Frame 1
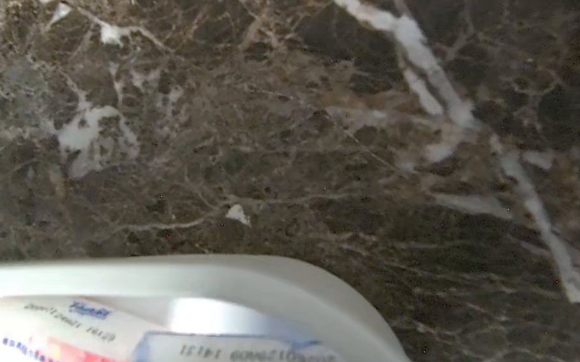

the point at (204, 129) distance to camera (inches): 5.6
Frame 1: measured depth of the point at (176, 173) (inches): 5.7
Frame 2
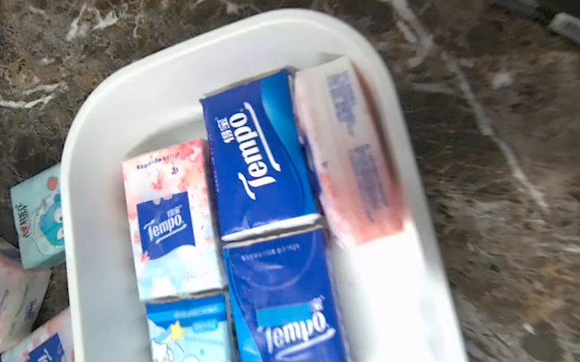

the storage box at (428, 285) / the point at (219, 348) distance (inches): 4.2
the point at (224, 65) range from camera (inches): 8.4
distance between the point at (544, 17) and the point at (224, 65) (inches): 6.0
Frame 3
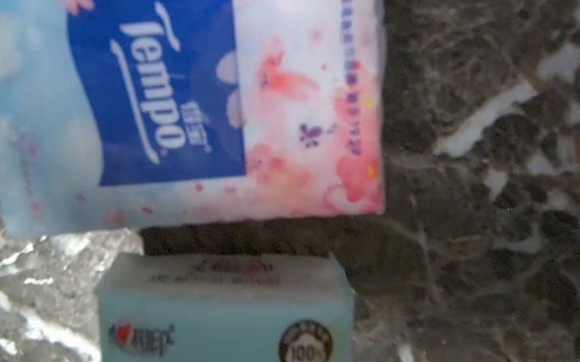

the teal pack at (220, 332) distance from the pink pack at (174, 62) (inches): 1.9
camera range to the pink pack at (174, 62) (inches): 2.9
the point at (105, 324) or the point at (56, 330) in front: point at (105, 324)
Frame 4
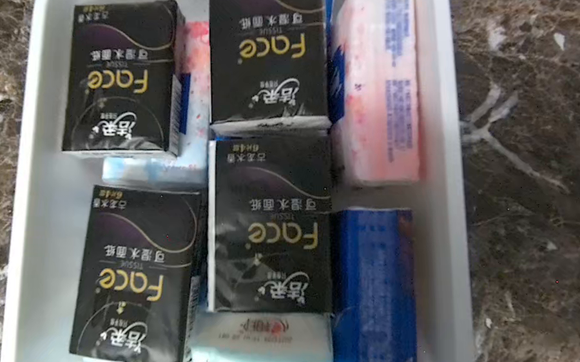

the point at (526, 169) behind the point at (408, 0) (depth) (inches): 2.0
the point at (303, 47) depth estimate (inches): 6.7
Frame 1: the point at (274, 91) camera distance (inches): 5.4
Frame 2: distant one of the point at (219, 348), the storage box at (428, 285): point at (219, 348)
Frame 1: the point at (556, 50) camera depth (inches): 4.8
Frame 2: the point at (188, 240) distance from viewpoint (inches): 8.7
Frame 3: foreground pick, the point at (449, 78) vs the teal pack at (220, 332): teal pack at (220, 332)
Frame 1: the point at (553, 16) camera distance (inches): 4.8
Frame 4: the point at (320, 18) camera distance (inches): 6.9
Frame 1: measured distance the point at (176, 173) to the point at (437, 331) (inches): 3.6
